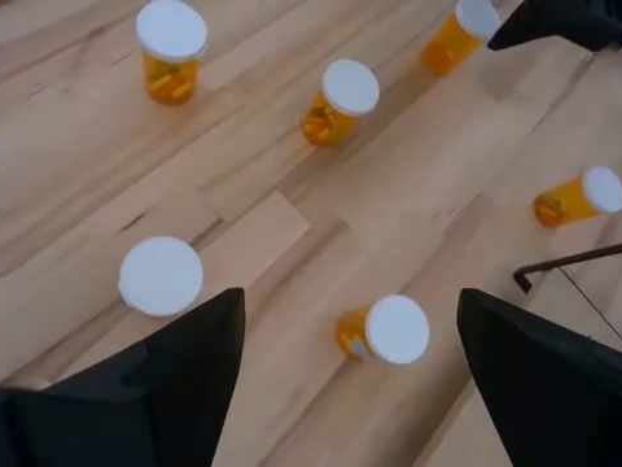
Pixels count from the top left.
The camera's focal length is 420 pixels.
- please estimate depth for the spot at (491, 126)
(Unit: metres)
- 0.449 metres.
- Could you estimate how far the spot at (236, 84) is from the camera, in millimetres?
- 363 millimetres.
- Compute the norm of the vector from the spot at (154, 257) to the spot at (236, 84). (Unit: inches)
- 7.4 inches.
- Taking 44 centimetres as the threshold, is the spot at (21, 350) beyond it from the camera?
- No.
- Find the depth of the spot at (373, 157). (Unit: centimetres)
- 38.8 centimetres.
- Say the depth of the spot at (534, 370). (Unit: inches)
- 2.9 inches.
